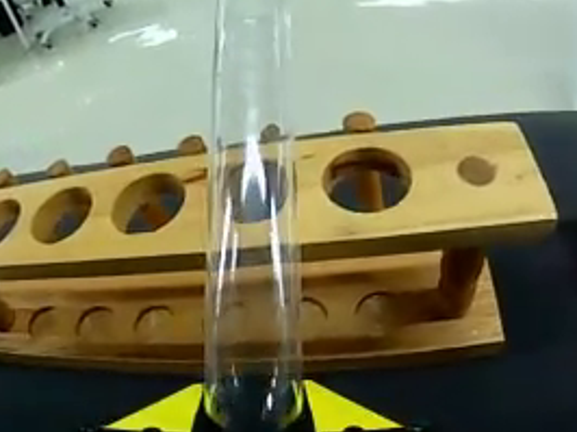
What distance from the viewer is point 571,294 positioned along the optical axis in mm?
166

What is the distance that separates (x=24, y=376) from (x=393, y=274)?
6.92 inches

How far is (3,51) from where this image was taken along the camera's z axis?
2.751 metres

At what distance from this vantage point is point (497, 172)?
10.7 centimetres

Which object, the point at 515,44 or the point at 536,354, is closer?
the point at 536,354

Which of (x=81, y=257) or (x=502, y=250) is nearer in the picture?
(x=81, y=257)

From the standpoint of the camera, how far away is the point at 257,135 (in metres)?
0.101

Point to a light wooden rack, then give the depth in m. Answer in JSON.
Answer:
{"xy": [424, 218], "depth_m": 0.103}

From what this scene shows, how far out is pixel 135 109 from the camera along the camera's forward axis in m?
1.784

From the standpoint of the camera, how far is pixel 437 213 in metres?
0.103

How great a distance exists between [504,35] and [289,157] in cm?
201.8

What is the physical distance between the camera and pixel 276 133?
0.102m

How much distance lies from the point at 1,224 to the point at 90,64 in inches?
94.41

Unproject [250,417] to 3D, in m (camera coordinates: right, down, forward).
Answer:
(-0.008, 0.042, 0.089)

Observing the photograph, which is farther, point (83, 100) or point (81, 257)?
point (83, 100)

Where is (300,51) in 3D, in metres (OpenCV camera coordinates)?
(0.054, -0.694, 1.847)

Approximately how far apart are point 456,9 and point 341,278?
2.140m

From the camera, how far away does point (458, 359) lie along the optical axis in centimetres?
15.9
